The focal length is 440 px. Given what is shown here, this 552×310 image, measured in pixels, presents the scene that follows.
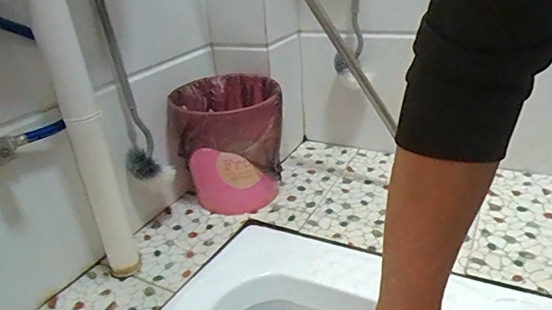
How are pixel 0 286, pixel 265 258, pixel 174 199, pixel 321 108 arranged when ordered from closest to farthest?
pixel 0 286, pixel 265 258, pixel 174 199, pixel 321 108

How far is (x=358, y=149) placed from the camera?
1104mm

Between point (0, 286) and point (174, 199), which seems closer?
point (0, 286)

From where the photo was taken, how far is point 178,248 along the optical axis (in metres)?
0.82

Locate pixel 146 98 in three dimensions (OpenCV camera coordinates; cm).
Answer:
(-25.2, -11.0, 85.8)

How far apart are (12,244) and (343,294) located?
0.53 m

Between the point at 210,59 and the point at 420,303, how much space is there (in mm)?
764

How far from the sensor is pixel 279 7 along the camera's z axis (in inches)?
38.86

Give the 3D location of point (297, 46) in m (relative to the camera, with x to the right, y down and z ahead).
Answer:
(0.050, -0.255, 1.050)

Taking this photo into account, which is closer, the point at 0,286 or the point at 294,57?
the point at 0,286

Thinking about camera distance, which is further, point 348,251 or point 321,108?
point 321,108

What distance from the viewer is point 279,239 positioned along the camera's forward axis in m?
0.83

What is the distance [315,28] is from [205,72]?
0.29 meters

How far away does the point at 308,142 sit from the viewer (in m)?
1.16

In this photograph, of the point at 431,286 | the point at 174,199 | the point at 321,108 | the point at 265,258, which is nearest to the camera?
the point at 431,286

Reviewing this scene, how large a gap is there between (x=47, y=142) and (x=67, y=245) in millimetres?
195

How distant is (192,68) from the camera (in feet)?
3.13

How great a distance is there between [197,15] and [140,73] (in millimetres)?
362

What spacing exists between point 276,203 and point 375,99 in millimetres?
293

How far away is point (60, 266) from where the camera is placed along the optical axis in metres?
0.74

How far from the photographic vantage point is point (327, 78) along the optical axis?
1.11 meters

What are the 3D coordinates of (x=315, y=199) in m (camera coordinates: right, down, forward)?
(0.083, 0.095, 0.937)

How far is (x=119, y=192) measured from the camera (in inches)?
34.87
